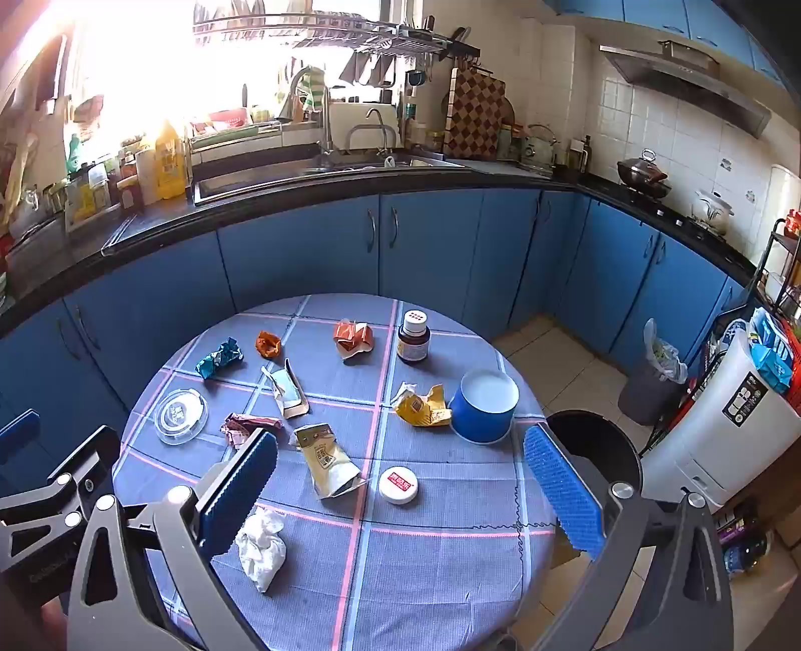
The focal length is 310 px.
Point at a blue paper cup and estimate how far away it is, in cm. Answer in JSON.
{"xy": [485, 401], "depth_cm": 32.3}
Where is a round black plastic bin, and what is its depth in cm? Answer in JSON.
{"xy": [588, 434], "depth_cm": 46.5}
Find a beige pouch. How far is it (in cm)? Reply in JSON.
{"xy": [335, 475], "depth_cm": 28.3}
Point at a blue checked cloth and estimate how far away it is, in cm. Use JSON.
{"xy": [438, 570], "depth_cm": 22.4}
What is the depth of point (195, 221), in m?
0.447
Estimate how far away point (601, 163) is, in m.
1.346
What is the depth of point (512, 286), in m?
1.249
